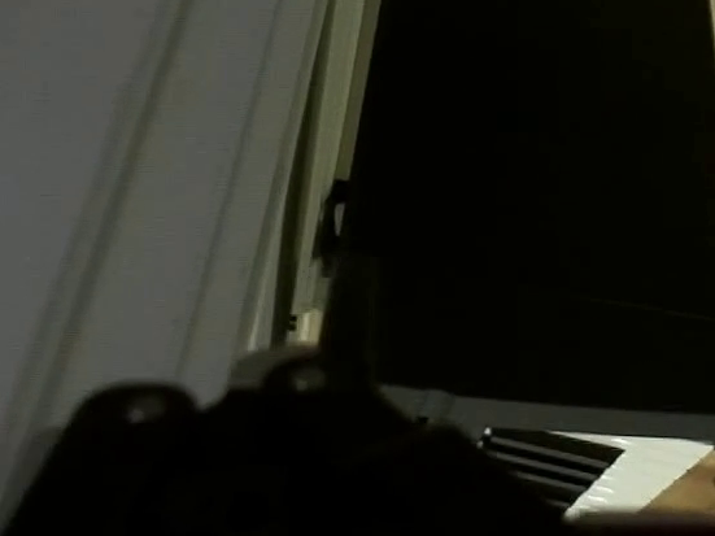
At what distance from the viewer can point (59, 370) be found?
25.7cm

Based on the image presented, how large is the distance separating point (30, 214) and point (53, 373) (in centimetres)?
5.2

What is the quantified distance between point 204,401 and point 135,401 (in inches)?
5.95

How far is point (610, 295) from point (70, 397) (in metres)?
0.434

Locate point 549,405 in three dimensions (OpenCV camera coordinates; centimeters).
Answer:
(11.7, 8.3, 57.9)

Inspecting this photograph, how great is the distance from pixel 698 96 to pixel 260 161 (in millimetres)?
513

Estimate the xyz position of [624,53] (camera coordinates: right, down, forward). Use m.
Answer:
(0.212, -0.170, 0.736)

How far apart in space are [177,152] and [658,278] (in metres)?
0.415

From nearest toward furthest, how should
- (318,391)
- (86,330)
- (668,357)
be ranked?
1. (318,391)
2. (86,330)
3. (668,357)

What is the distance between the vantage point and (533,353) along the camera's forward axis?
0.591 m

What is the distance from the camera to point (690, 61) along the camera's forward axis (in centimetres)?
73.9

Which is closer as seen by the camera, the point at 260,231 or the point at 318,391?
the point at 318,391

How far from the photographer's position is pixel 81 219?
0.925ft

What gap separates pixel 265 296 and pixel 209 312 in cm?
2.8

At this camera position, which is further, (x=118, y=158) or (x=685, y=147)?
(x=685, y=147)

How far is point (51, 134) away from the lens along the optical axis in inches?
11.75

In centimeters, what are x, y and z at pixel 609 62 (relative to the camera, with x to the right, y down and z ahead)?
(19.8, -16.1, 72.8)

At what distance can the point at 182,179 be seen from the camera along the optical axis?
29.7 cm

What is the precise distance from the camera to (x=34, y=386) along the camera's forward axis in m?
0.254

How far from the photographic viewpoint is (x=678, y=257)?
2.082 ft

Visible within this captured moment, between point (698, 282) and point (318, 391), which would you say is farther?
point (698, 282)

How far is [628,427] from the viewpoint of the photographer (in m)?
0.587

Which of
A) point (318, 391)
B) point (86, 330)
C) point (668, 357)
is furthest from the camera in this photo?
point (668, 357)
